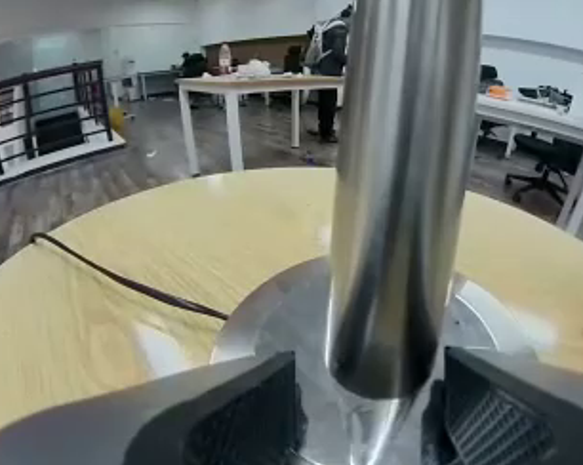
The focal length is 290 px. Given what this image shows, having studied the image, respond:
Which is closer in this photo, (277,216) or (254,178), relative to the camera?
(277,216)

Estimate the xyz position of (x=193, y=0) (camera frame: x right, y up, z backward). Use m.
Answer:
(-2.443, 4.927, -5.358)

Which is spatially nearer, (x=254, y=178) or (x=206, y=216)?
(x=206, y=216)

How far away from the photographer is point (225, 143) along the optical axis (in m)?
3.227

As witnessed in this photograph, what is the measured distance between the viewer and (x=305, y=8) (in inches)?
170.95

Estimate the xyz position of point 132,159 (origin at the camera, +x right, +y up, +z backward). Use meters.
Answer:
(-1.638, 0.708, -2.861)

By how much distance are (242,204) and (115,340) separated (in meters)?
0.190

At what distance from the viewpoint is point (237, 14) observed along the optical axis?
17.506 ft

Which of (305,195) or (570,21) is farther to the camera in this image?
(570,21)

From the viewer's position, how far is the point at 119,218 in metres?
0.321

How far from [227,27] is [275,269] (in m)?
7.069

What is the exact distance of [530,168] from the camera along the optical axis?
244.0cm

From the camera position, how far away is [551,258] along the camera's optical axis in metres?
0.208

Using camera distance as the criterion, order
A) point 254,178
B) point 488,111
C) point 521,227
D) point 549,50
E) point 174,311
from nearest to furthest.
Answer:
point 174,311 → point 521,227 → point 254,178 → point 488,111 → point 549,50

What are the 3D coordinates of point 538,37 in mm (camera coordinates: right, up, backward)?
(2833, 2412, -2179)

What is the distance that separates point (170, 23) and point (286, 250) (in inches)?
290.29

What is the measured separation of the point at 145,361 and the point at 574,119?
1647mm

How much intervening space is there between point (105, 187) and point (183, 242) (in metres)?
2.468

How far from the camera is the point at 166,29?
17.952ft

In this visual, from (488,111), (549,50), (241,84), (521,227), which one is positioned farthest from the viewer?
(549,50)

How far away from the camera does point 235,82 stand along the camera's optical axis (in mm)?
1552

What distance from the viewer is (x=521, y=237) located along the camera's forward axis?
0.788 ft

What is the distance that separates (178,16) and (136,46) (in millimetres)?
1105
